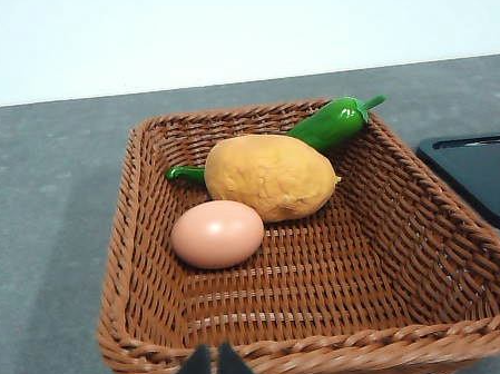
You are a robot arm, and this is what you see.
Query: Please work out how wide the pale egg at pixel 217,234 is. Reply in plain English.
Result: The breadth of the pale egg at pixel 217,234 is about 5.8 cm.
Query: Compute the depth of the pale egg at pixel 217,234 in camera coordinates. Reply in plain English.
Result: Relative to the camera, the pale egg at pixel 217,234 sits at a depth of 30.9 cm.
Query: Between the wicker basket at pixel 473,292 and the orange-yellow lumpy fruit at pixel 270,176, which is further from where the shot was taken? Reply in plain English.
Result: Of the orange-yellow lumpy fruit at pixel 270,176 and the wicker basket at pixel 473,292, the camera is farther from the orange-yellow lumpy fruit.
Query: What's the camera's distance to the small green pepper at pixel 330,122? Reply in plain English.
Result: The distance from the camera to the small green pepper at pixel 330,122 is 38.6 cm.
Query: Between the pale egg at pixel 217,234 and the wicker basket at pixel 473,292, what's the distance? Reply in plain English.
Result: The wicker basket at pixel 473,292 lies at a distance from the pale egg at pixel 217,234 of about 14.1 cm.
